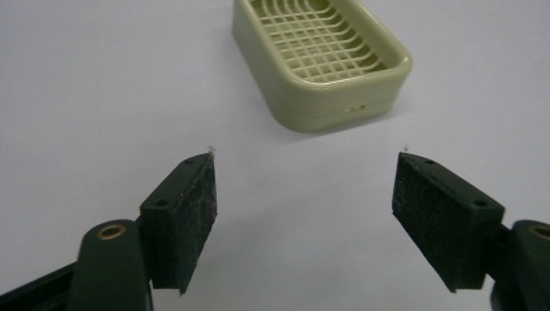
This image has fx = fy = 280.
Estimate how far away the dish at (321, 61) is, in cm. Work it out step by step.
True size: about 10.3 cm
Opposite edges: (248, 66), (411, 66)
Size in the image = 411 - 248 = 163 px
Depth = focal length * true size / size in the image = 280 * 10.3 / 163 = 17.7 cm
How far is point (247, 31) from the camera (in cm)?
18.7
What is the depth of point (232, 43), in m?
0.213
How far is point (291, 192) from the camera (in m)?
0.147
